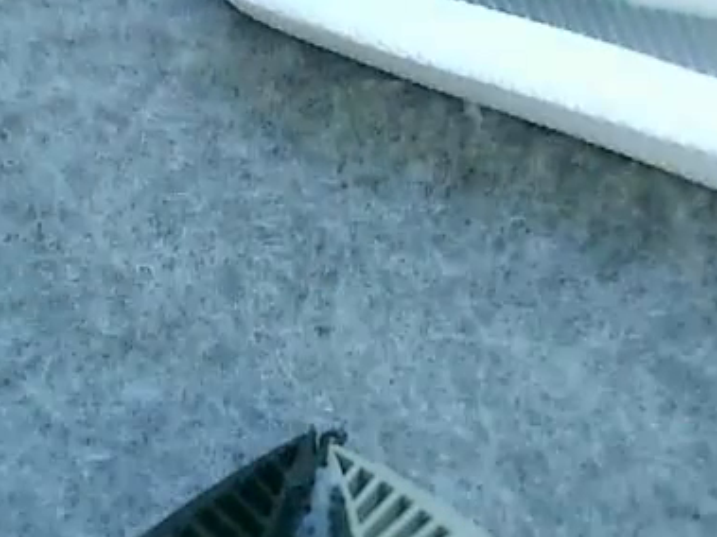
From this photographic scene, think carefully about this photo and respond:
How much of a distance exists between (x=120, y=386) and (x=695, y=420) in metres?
0.10

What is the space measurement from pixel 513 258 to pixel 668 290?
0.086ft

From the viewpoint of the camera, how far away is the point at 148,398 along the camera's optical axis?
15.2 cm

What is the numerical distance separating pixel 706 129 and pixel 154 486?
0.354 ft

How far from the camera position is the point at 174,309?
6.11 inches

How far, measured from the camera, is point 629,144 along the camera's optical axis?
141 mm

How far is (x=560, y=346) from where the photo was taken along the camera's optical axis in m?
0.14

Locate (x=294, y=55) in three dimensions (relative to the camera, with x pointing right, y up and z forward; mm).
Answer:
(-12, 40, 164)

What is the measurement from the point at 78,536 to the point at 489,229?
0.09m

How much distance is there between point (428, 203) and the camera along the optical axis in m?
0.15

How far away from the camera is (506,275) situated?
14.9 cm

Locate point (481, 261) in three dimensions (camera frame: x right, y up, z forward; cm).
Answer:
(2.2, 0.1, 15.0)

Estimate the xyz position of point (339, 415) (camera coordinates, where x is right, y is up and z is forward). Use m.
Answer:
(-0.003, -0.025, 0.147)

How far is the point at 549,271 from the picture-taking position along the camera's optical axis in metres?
0.15

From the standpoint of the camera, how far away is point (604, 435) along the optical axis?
14.1cm

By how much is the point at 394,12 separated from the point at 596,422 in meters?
0.07

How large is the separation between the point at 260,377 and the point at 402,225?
37 mm

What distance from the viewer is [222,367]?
151mm
